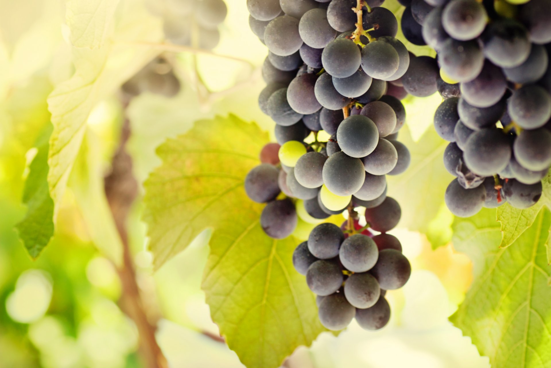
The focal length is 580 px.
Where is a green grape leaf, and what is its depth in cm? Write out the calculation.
Position in the image: (94, 89)
Endpoints: (54, 213), (142, 10)
Size in the image = sqrt((142 - 54)^2 + (213 - 10)^2) = 221 px
Real size: about 10.4 cm
Depth = focal length * real size / size in the image = 580 * 10.4 / 221 = 27.3 cm
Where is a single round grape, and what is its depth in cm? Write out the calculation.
Position in the image: (506, 43)
Endpoints: (489, 24), (522, 62)
Size in the image = sqrt((522 - 489)^2 + (62 - 24)^2) = 50 px
Real size: about 1.5 cm
Depth = focal length * real size / size in the image = 580 * 1.5 / 50 = 17.4 cm
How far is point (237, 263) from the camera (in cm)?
30.3
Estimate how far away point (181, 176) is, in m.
0.32
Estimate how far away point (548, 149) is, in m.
0.17
